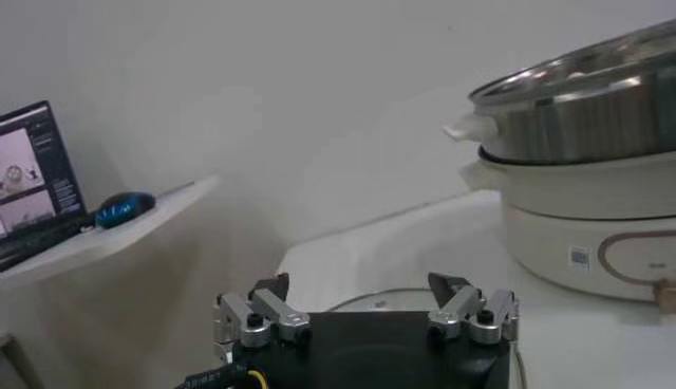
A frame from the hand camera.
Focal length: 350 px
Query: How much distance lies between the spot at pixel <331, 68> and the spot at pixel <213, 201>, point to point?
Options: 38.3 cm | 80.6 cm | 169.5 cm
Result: 38.3 cm
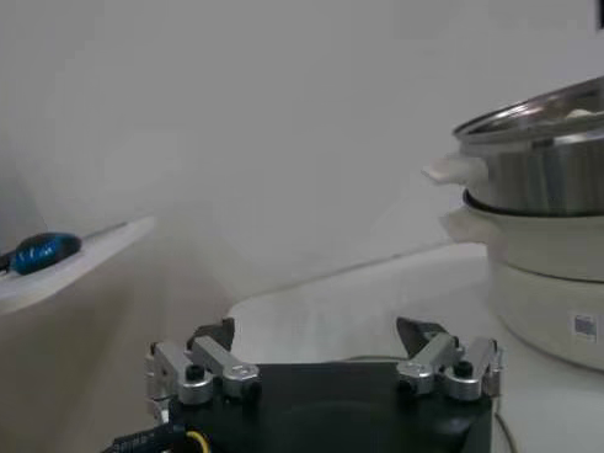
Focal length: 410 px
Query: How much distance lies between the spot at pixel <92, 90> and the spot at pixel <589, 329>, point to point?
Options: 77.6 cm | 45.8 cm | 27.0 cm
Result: 77.6 cm
